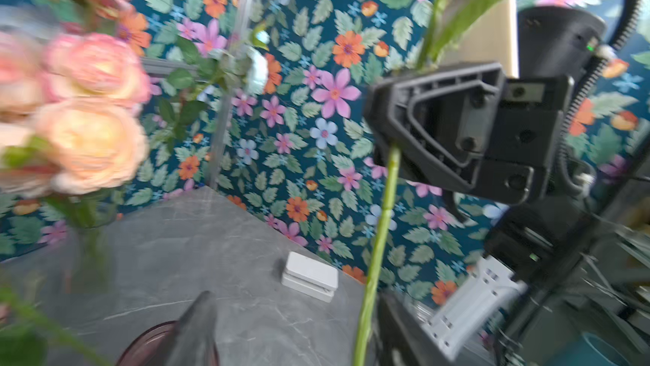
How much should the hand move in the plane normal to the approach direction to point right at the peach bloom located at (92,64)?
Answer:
Move the gripper 17.6 centimeters left and 5.9 centimeters up.
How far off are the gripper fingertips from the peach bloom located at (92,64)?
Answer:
About 24.6 centimeters straight-line.
